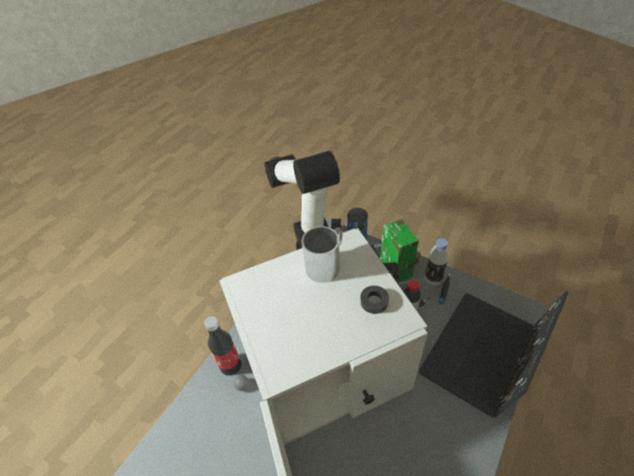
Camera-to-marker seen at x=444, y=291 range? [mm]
1296 millimeters
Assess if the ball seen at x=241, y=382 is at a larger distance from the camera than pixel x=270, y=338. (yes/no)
Yes
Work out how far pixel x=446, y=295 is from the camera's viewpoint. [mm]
1295 millimeters
